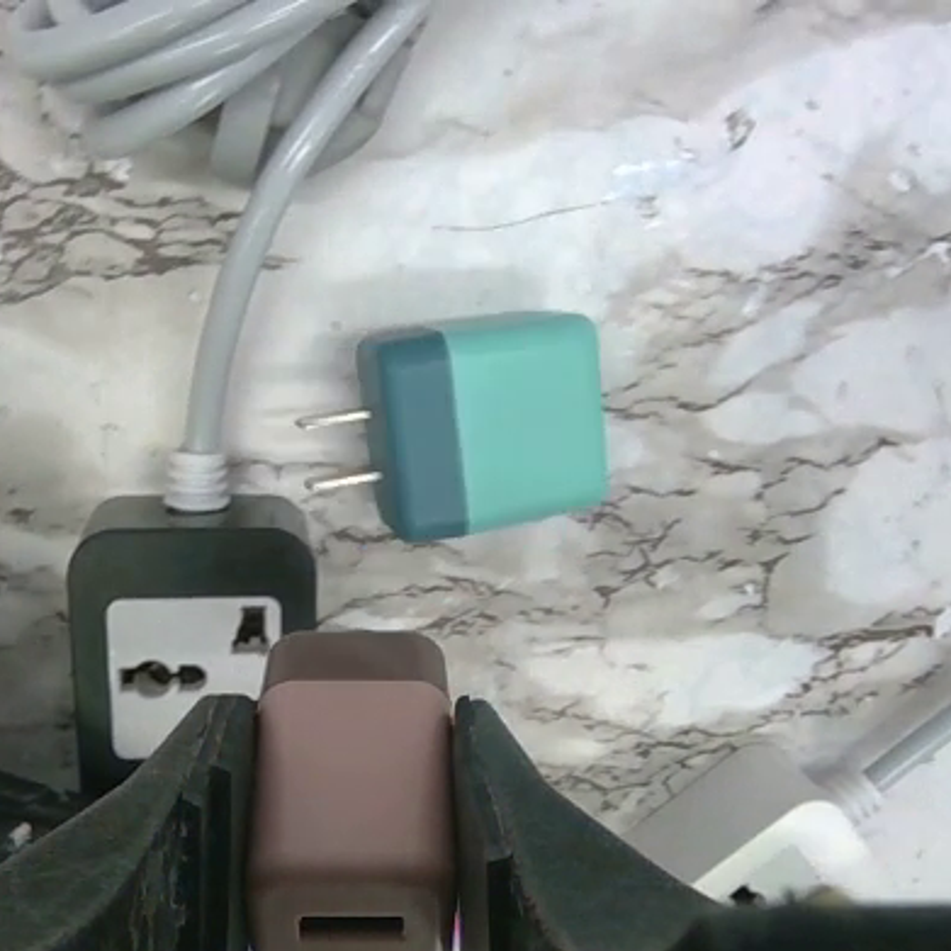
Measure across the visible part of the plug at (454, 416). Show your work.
True size ≈ 4.2 cm
Endpoints: (440, 323), (471, 530)
Size in pixels = √((471 - 440)² + (530 - 323)²) = 209 px
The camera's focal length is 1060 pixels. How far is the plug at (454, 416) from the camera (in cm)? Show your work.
Distance = focal length · true size / size in pixels = 1060 · 4.2 / 209 = 21.3 cm
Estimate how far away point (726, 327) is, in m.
0.239
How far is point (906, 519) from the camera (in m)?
0.259
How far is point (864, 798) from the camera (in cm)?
27.0
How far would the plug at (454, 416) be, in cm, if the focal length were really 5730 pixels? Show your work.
Distance = focal length · true size / size in pixels = 5730 · 4.2 / 209 = 115.1 cm
